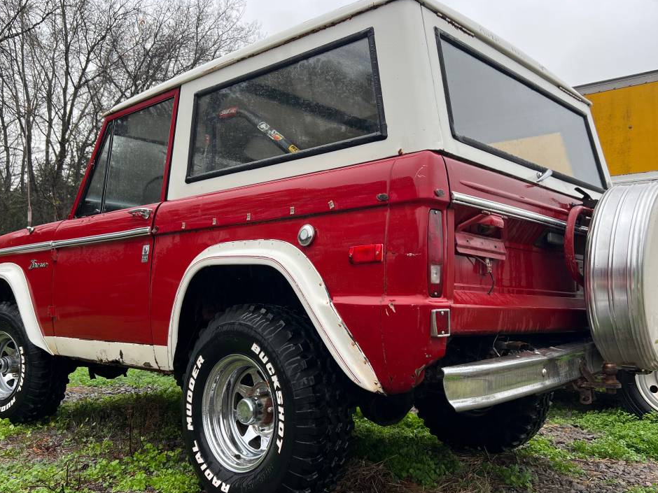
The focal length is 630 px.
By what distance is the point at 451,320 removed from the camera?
239 cm

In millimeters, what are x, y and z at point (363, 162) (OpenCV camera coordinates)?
(146, -356, 2685)

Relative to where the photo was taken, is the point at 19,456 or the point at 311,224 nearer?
the point at 311,224

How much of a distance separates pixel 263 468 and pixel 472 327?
109cm

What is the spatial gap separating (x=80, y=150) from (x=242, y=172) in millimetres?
17414

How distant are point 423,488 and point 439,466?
0.37 meters

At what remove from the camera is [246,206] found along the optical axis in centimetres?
300

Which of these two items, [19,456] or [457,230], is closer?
[457,230]

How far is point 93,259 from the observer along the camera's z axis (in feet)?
12.7

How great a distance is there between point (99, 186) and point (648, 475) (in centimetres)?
401

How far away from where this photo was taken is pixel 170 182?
3.63 meters

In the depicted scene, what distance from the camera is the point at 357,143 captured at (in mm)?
2753

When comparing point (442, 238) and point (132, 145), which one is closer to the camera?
point (442, 238)

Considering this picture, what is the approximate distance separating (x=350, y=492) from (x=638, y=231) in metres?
1.81

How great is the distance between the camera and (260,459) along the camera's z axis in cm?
283

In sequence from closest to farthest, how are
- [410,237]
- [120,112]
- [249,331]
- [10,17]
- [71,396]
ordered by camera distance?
[410,237] < [249,331] < [120,112] < [71,396] < [10,17]

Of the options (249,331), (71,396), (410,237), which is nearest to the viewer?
(410,237)

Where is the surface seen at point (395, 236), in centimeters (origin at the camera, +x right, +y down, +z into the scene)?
(26, -4, 242)

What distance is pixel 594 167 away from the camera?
4.08 m

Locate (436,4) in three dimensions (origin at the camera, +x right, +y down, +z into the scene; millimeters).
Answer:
(478, -1077, 2851)

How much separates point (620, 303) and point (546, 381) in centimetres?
46

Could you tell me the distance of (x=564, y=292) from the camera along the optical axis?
327cm

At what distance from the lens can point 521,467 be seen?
12.1 ft
